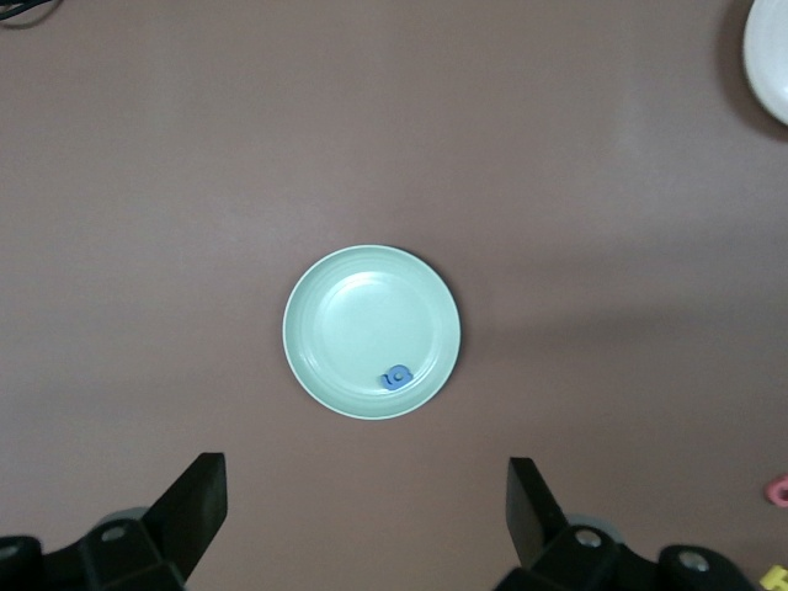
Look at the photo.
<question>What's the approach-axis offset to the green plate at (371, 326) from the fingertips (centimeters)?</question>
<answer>39.3 centimeters.</answer>
